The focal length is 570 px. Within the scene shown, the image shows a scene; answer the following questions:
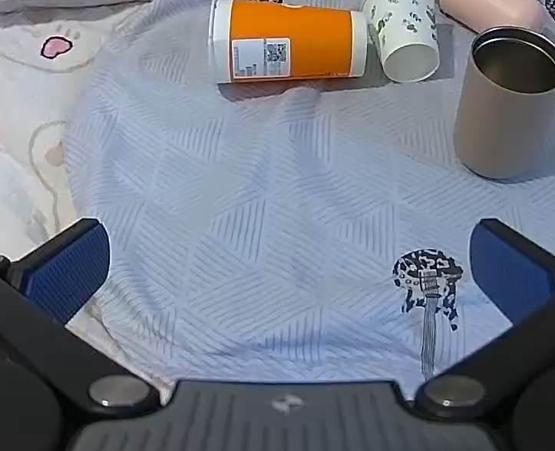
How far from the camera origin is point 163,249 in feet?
1.396

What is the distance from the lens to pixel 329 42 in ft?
1.538

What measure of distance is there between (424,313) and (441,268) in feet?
0.133

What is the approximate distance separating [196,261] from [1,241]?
173 millimetres

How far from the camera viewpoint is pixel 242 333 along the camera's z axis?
388mm

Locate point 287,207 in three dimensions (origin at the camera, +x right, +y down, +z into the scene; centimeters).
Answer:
(0.8, -1.4, 44.1)

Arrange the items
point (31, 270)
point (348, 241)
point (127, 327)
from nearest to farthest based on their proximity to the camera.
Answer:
point (31, 270), point (127, 327), point (348, 241)

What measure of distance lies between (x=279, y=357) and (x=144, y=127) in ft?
0.792

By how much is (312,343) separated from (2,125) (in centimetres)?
36.7

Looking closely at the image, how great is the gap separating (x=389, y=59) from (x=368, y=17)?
0.059 m

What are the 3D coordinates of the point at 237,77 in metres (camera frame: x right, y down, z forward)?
(-0.035, -0.128, 0.486)

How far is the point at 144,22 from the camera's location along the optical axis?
571 millimetres

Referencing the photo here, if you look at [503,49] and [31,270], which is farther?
[503,49]

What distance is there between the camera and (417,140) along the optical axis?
471 mm

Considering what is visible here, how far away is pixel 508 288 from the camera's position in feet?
0.418

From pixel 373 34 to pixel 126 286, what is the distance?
0.313 m

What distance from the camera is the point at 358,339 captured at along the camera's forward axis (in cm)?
38.4

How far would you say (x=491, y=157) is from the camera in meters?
0.418

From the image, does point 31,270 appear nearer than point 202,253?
Yes

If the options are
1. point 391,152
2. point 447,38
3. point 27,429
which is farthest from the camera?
point 447,38

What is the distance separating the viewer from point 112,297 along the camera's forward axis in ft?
1.322

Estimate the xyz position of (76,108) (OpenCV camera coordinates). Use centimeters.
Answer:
(-19.1, -10.5, 51.2)

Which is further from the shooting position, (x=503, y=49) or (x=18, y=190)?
(x=18, y=190)
